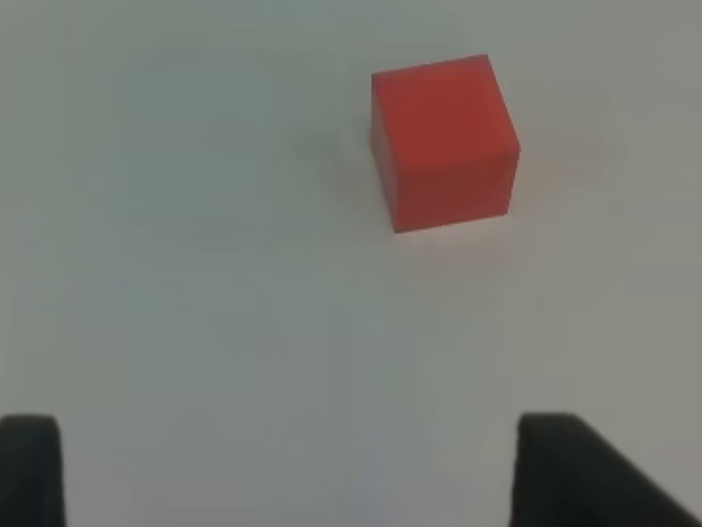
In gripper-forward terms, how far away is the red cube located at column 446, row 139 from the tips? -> 23.5 cm
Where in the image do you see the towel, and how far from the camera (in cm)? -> not in this picture
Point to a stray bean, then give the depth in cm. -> no stray bean in view
